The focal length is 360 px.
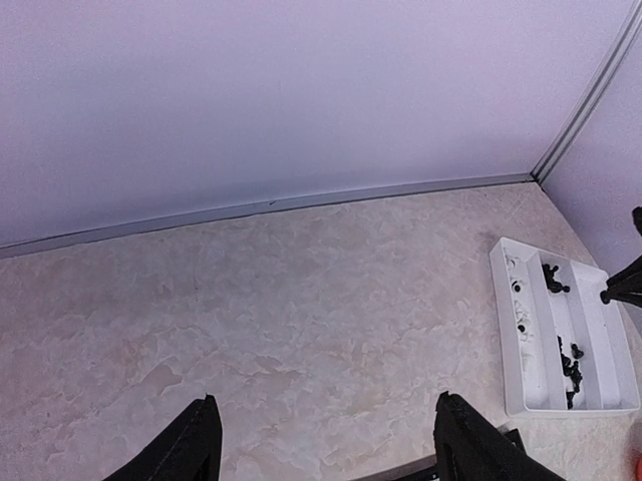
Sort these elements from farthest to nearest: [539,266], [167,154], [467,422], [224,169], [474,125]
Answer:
[474,125]
[539,266]
[224,169]
[167,154]
[467,422]

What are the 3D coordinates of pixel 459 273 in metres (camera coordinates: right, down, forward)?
(0.196, 0.046, 0.479)

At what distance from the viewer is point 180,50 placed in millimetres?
297

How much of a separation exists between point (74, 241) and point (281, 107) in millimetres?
322

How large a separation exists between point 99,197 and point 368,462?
0.442 metres

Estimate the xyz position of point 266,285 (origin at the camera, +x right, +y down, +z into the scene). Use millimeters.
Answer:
(-65, 51, 408)

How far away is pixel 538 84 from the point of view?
0.504 m

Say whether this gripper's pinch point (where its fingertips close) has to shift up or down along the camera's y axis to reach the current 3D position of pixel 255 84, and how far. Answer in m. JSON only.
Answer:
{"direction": "up", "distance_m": 0.224}

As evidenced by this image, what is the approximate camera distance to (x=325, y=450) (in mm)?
304

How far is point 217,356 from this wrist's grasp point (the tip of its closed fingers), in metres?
0.280

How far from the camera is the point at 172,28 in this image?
27.5 centimetres

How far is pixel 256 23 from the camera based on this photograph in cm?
30.5

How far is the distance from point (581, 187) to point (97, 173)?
90.3 cm

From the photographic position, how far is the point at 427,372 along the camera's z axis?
1.232ft

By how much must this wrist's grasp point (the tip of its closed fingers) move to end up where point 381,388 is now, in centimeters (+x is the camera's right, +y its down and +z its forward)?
(6.3, 10.8, 26.1)

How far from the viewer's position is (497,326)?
43.4 centimetres

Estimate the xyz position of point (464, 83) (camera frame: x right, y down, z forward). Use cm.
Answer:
(21.1, -23.2, 45.9)

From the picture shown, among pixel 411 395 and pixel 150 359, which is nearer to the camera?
pixel 150 359

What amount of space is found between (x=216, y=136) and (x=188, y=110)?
52 millimetres

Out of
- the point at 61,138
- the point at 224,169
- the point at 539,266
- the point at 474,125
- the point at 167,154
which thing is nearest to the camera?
the point at 61,138

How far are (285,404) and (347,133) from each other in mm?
348

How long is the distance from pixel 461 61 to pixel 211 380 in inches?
19.83

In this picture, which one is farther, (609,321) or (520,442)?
(609,321)

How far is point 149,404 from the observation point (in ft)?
0.967

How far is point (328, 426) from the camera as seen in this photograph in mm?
320

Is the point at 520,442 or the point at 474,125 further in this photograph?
the point at 474,125

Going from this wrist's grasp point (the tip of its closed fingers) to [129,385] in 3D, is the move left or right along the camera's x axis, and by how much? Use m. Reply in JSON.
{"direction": "left", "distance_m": 0.194}
